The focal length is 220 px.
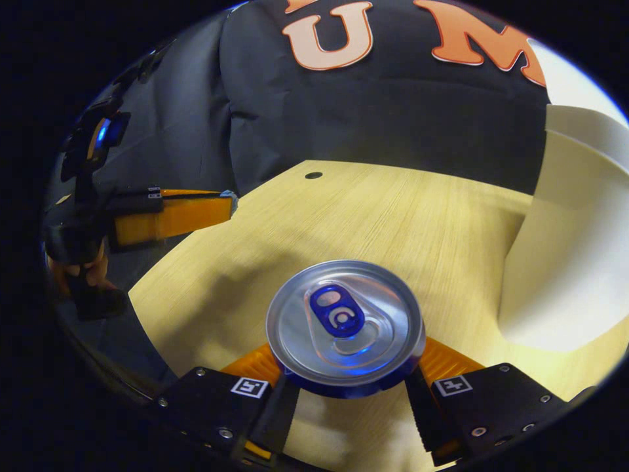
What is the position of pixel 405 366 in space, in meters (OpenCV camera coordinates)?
(0.036, 0.063, 0.066)

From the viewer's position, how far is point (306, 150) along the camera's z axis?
0.572m

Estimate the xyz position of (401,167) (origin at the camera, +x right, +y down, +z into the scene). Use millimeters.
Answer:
(217, -204, 483)

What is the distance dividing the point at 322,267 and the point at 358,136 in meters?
0.497

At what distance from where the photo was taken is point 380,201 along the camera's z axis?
0.347 metres

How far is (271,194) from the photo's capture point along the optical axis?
44.6cm

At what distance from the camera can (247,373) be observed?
3.05 inches

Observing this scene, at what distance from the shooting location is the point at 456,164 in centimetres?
40.4

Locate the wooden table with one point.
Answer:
[386, 217]

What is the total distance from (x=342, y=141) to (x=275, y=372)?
1.845 ft

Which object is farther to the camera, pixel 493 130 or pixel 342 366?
pixel 493 130

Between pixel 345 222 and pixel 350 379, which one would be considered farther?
pixel 345 222

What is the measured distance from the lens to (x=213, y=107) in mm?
559

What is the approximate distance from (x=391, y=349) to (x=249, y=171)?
2.356ft

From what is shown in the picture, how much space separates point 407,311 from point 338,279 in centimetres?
3.6

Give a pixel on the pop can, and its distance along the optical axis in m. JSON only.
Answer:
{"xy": [345, 325], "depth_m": 0.080}

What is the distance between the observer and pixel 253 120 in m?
0.568

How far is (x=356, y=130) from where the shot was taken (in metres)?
0.466

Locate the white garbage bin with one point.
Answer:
(590,263)

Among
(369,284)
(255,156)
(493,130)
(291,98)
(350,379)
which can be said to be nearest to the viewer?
(350,379)
